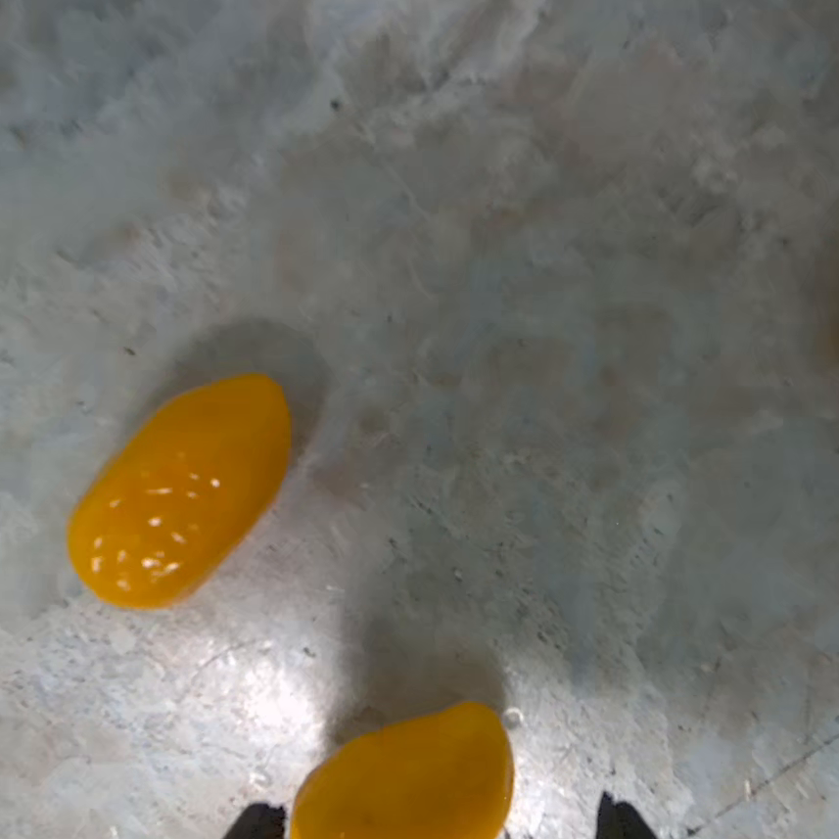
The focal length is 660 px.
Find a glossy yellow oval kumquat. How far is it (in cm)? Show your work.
Position in the image: (188, 486)
Edges: (93, 591), (279, 388)
Apparent size = √((279 - 93)² + (591 - 388)²) = 275 px
True size ≈ 3.8 cm
Depth = focal length × true size / apparent size = 660 × 3.8 / 275 = 9.1 cm
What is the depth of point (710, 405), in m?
0.105
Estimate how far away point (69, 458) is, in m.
0.112
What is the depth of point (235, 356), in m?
0.108
